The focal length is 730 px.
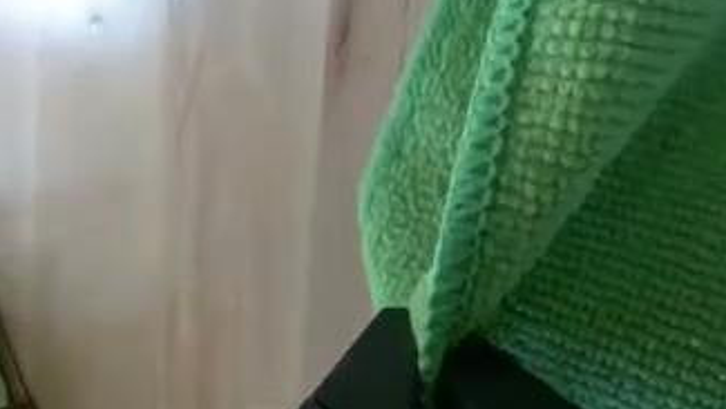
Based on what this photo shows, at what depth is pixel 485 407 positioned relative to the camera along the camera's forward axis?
73 mm

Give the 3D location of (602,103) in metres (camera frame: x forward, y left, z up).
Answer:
(0.091, -0.030, 0.013)

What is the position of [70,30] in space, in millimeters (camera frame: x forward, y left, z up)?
(179, 73, 43)

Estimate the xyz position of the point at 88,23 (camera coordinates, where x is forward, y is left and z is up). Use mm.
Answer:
(175, 67, 44)

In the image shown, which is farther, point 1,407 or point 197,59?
point 1,407

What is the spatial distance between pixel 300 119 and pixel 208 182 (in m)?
0.028

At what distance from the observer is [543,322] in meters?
0.103

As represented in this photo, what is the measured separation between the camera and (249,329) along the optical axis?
0.504 feet

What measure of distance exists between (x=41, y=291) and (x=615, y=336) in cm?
15.2

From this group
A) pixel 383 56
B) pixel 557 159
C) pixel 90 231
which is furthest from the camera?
pixel 90 231

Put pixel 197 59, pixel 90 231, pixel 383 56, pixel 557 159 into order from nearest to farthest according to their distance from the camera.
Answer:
1. pixel 557 159
2. pixel 383 56
3. pixel 197 59
4. pixel 90 231

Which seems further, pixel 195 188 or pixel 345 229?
pixel 195 188

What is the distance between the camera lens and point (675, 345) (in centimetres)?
9.5

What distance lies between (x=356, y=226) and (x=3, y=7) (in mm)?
124

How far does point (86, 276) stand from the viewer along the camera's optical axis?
0.594 ft

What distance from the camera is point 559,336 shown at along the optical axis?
4.03 inches

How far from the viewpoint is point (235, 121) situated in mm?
152

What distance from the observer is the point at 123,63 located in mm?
169

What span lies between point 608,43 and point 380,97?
0.052 metres

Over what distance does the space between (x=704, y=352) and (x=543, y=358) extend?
0.070 feet

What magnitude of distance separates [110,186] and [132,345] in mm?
39

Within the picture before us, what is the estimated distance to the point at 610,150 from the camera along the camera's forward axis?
0.093 metres
